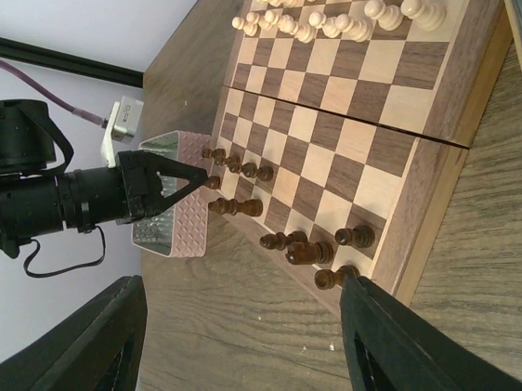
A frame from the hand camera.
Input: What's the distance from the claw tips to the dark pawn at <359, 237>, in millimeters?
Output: around 169 millimetres
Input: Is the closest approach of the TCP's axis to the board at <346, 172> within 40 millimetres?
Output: no
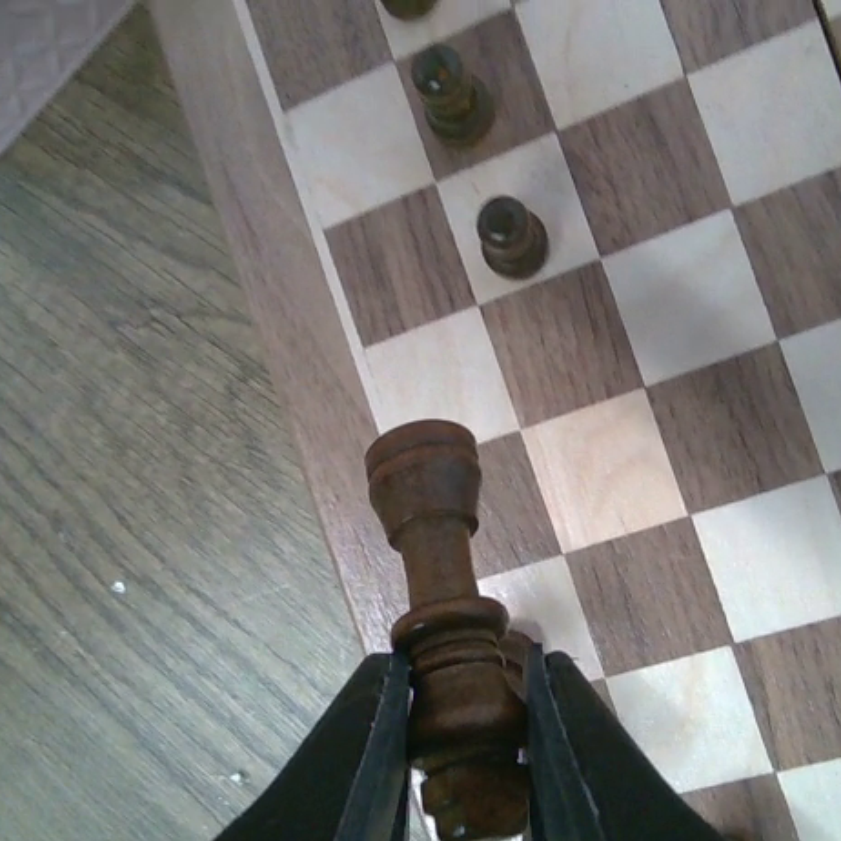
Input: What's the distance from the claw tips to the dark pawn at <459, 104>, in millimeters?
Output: around 116 millimetres
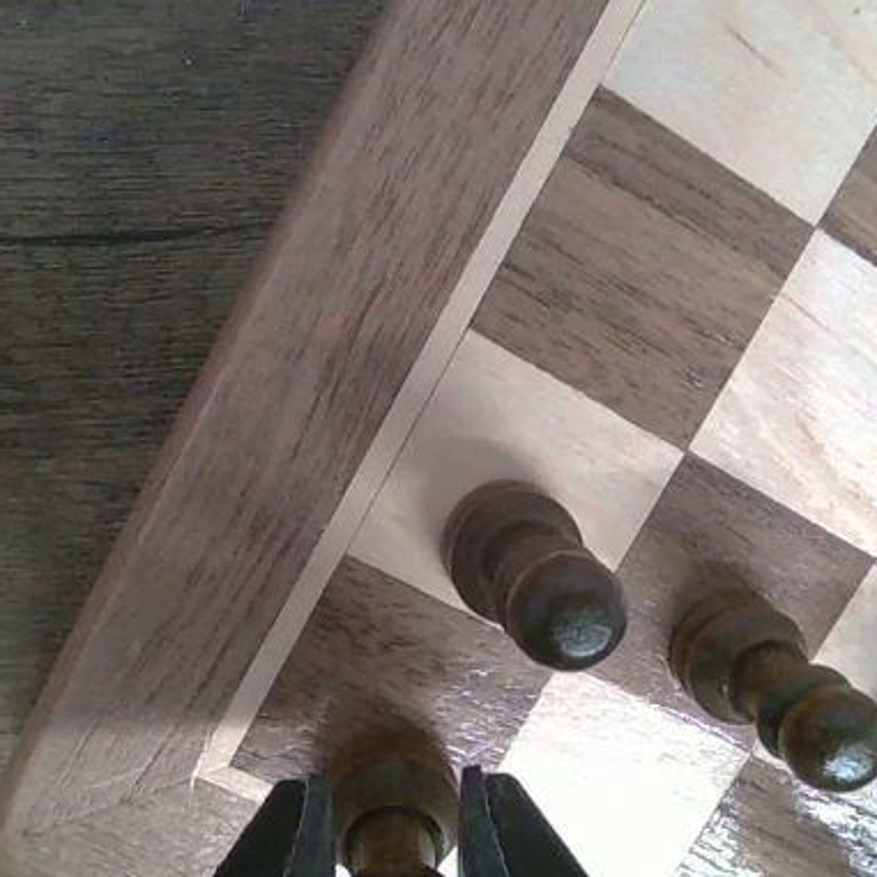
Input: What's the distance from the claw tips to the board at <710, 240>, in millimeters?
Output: around 74 millimetres
